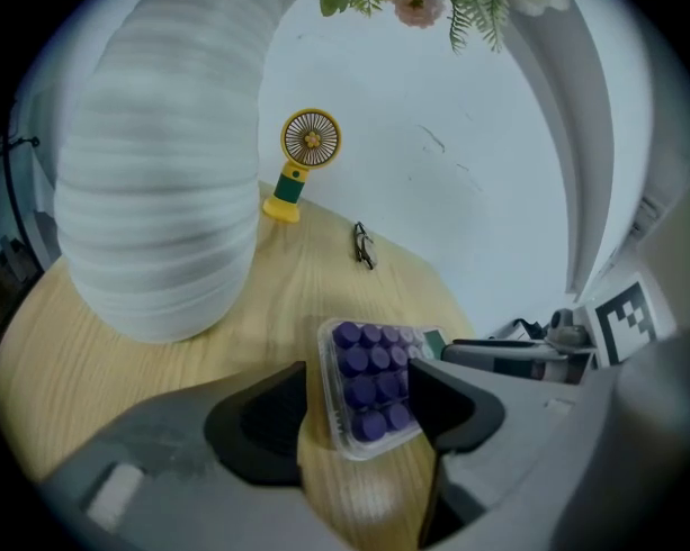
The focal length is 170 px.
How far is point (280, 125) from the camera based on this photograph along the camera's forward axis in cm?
22.2

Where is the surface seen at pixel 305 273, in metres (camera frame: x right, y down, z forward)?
(-0.040, -0.002, 0.171)

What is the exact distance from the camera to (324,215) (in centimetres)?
30.3

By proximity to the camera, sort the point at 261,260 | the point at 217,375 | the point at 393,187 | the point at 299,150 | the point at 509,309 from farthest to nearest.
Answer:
the point at 509,309
the point at 393,187
the point at 299,150
the point at 261,260
the point at 217,375

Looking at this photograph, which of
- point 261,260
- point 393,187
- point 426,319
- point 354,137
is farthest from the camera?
point 393,187

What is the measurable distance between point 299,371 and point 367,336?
0.044 meters

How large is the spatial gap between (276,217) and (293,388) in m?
0.207

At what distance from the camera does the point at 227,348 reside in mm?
87

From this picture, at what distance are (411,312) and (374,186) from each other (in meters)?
0.252

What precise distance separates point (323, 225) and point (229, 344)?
8.82 inches

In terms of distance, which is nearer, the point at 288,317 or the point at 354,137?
the point at 288,317

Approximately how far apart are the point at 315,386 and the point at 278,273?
10.0 cm

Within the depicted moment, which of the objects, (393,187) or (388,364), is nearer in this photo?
(388,364)

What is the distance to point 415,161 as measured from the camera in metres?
0.288

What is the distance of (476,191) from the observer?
1.101ft

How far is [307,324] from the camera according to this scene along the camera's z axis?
13.0cm

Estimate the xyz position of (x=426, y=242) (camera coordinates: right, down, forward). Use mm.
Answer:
(217, -89, 421)

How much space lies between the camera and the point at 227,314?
101 mm

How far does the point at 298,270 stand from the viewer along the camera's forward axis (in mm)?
168

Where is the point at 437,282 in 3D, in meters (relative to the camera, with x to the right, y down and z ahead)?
(0.224, 0.018, 0.379)

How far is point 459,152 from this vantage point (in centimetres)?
27.5

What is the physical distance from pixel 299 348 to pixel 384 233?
0.341 metres

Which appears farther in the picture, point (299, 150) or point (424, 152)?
point (424, 152)
